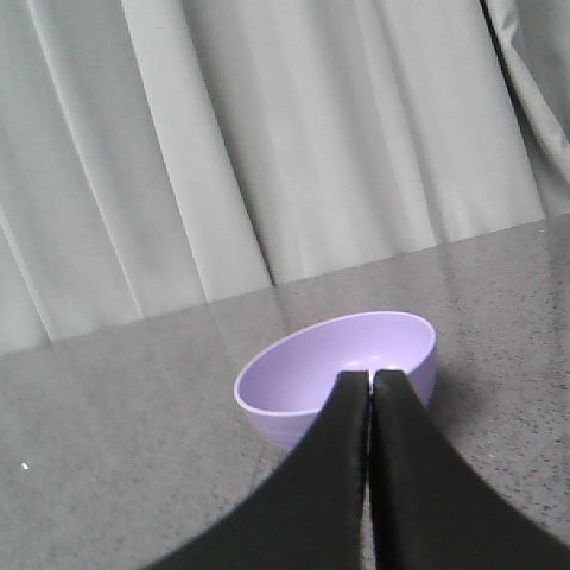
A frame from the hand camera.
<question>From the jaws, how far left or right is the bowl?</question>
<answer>Left by 6 centimetres.</answer>
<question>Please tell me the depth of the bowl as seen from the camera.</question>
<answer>41 centimetres.</answer>
